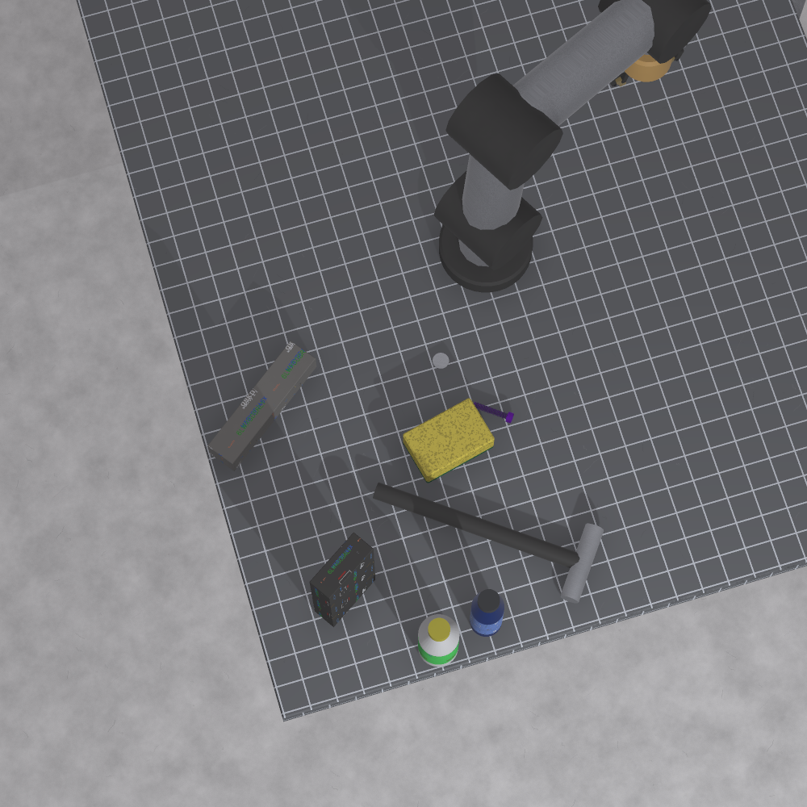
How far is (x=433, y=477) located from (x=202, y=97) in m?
0.685

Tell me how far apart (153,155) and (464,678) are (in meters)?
1.102

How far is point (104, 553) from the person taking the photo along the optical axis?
13.661 ft

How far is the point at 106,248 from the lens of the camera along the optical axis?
433.0cm

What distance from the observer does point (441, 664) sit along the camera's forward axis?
331.6cm

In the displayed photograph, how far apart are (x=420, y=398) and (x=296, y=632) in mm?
382

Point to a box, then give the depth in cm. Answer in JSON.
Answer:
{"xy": [262, 406], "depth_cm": 340.0}

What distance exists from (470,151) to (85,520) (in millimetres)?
1345

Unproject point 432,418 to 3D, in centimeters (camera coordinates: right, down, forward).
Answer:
(4.2, 2.1, 339.4)

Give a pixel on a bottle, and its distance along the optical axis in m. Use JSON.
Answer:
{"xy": [487, 612], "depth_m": 3.232}

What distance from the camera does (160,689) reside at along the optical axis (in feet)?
13.429

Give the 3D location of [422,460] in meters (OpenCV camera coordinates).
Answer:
(0.027, 0.080, 3.375)

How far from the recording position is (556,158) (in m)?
3.553

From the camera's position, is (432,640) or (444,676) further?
(444,676)

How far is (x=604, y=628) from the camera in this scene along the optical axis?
4.123 metres

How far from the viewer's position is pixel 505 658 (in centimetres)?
410.8

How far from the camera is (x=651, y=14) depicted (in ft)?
10.531

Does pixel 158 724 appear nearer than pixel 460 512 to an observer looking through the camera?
No
